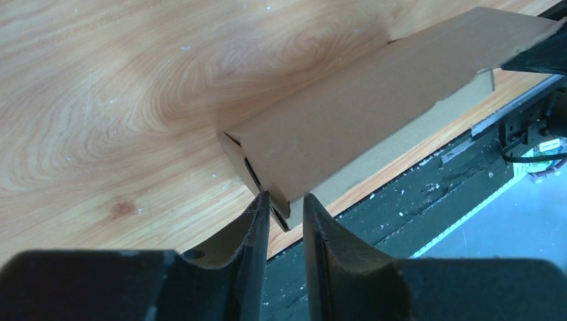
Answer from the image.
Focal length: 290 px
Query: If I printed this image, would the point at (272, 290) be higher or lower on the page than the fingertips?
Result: lower
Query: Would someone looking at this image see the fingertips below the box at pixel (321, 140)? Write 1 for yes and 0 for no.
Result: 1
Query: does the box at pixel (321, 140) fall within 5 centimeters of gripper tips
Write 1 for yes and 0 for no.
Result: 1
